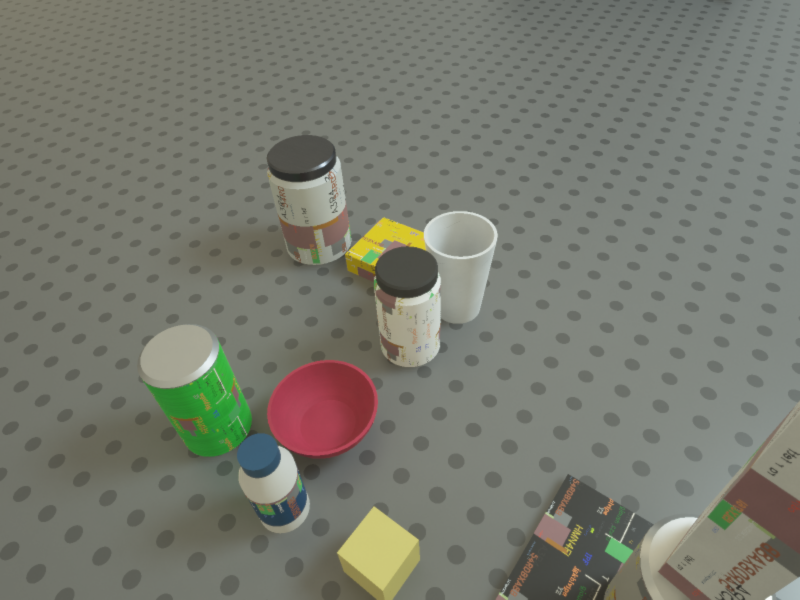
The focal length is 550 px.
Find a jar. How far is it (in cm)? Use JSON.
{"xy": [309, 198], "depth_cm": 61.7}
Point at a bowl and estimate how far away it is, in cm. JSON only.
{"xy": [322, 409], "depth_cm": 54.8}
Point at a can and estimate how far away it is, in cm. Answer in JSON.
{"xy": [196, 389], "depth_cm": 44.7}
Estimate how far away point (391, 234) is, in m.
0.687
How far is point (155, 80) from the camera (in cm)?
108.1
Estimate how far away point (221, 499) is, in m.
0.494
